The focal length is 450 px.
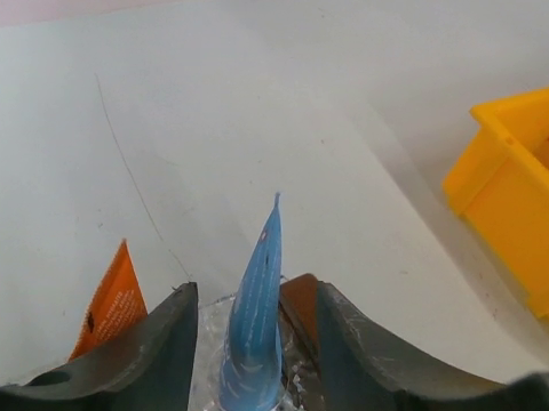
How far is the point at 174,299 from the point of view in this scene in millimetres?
130

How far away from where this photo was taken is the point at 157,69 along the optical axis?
40.7 centimetres

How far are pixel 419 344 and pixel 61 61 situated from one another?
37.4cm

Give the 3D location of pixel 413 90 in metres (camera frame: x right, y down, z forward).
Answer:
(0.131, -0.108, 0.433)

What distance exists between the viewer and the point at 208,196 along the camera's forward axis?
327 mm

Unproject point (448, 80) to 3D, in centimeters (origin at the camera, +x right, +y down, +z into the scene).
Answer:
(17.1, -12.2, 45.0)

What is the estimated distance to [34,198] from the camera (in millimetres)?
309

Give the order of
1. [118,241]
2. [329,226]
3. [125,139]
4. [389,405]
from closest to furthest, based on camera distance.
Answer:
[389,405] < [118,241] < [329,226] < [125,139]

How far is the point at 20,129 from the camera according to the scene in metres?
0.345

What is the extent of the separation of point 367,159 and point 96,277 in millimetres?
227

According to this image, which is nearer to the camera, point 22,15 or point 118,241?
point 118,241

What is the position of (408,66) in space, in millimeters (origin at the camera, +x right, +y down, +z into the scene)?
(133, -137, 455)

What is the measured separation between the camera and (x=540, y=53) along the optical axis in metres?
0.500

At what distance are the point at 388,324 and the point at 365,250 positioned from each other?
5.6 cm

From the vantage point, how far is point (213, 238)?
1.006 feet

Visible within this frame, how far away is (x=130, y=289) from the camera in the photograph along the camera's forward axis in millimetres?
115

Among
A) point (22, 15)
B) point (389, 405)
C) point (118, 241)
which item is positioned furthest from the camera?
point (22, 15)

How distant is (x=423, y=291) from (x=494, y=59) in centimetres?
30.6

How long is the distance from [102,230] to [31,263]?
48 millimetres

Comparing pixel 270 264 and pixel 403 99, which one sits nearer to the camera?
pixel 270 264

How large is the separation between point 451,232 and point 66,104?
321mm

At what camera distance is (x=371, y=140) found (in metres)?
0.384

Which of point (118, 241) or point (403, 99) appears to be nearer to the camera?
point (118, 241)
